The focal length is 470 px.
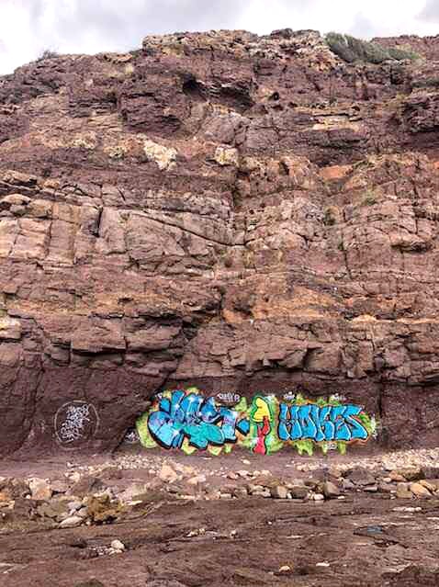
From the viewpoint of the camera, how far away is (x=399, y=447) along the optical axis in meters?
18.3

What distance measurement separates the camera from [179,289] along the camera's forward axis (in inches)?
800

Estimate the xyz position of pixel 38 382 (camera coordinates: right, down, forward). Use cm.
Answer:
(-661, 325, 1703)

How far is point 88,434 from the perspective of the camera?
1709 cm

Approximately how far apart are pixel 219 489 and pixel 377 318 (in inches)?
399

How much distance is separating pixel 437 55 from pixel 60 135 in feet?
100

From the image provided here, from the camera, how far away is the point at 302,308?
1991 cm

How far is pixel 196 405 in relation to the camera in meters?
18.5

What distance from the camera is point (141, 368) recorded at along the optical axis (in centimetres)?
1830

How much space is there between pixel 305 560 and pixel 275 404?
11.3 m

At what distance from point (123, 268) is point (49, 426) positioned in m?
7.17

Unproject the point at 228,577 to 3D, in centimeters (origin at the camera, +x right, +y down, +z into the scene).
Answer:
(13, 410, 675)

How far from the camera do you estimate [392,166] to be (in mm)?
25109

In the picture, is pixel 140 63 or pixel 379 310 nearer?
pixel 379 310

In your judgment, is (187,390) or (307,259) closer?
(187,390)

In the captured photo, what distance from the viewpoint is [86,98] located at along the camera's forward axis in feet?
96.3

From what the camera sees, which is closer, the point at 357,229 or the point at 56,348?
the point at 56,348

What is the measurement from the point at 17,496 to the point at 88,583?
8.11 meters

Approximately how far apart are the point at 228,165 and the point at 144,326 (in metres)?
11.6

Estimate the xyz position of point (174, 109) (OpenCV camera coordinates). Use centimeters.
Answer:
(-268, -1085, 2759)

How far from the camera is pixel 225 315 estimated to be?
802 inches

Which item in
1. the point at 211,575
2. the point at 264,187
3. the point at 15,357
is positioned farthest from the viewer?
the point at 264,187

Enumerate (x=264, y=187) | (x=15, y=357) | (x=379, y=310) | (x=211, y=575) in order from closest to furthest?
1. (x=211, y=575)
2. (x=15, y=357)
3. (x=379, y=310)
4. (x=264, y=187)
